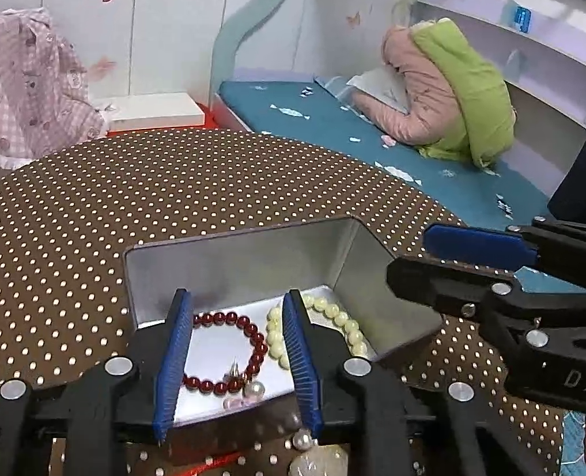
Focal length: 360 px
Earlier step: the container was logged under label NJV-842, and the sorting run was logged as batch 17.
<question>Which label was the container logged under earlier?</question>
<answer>The container was logged under label NJV-842.</answer>
<question>What's the distance between the spot at (x=166, y=279) and the polka-dot worktop located at (x=6, y=278)? Give it in inches.</question>
<answer>About 5.4 inches</answer>
<question>How far is the spot at (x=166, y=279) from where the picture was taken? Give it in inches.</question>
<answer>About 7.1 inches</answer>
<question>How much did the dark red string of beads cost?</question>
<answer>I can't tell its price from the photo.</answer>
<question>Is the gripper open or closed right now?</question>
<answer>Open</answer>
<question>Let me check the distance from the spot at (x=193, y=133) to the spot at (x=477, y=71). Give it in inches.</question>
<answer>About 49.1 inches</answer>
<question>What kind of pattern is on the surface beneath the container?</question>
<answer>Light dots on dark brown</answer>
